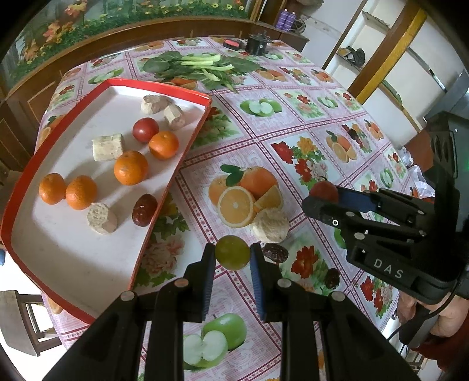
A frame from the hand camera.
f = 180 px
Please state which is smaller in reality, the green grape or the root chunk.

green grape

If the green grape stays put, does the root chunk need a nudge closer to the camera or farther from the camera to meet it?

closer

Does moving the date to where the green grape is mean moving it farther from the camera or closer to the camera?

closer

